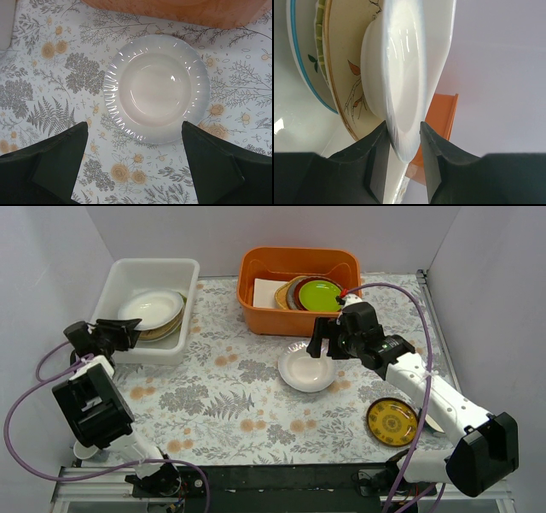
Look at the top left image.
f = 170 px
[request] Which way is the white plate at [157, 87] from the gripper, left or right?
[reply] right
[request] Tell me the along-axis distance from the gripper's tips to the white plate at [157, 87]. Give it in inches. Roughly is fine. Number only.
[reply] 5
